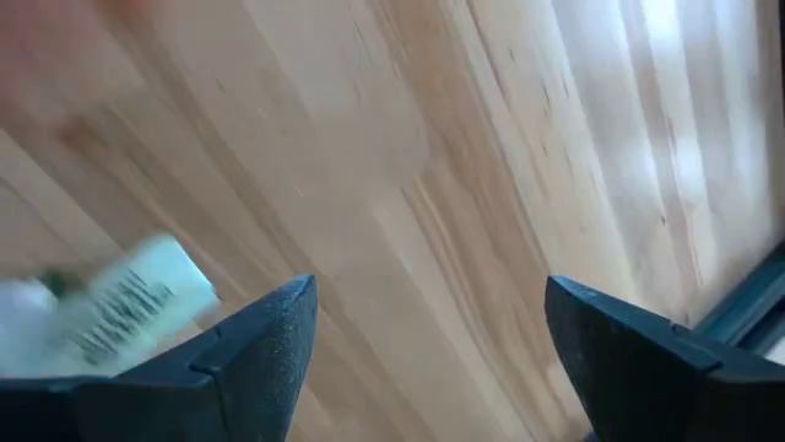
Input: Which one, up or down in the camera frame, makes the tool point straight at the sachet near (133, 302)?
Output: Down, as the camera sees it.
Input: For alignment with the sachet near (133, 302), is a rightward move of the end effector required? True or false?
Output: false
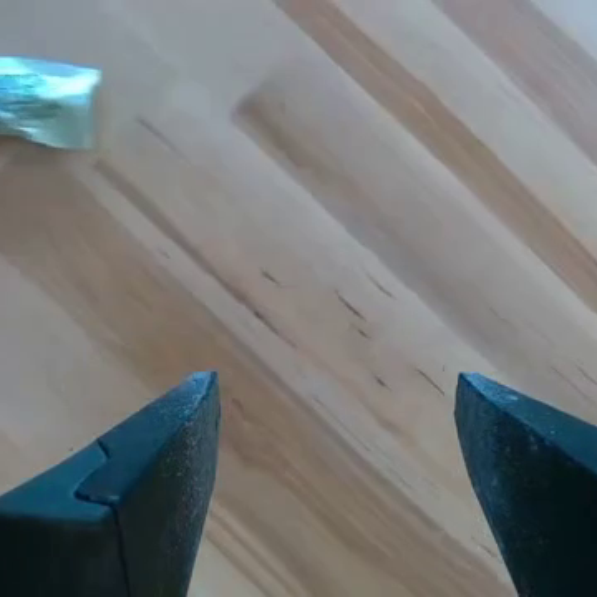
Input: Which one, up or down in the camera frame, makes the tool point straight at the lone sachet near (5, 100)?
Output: Up, as the camera sees it.
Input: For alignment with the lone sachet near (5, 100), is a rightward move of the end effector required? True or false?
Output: false
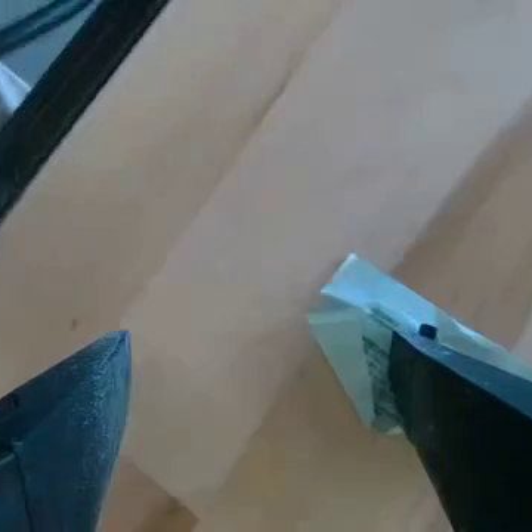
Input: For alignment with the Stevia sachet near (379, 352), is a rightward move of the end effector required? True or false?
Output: true
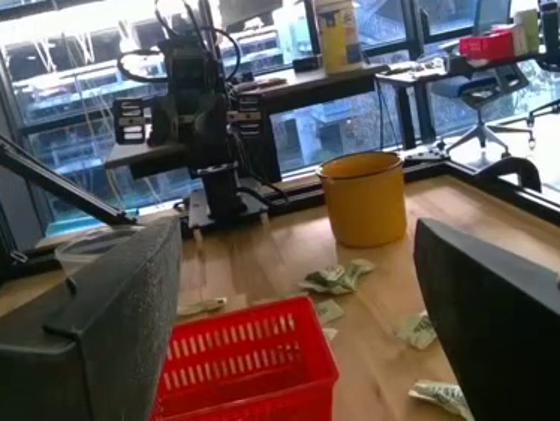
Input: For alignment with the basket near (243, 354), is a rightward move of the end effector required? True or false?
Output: false
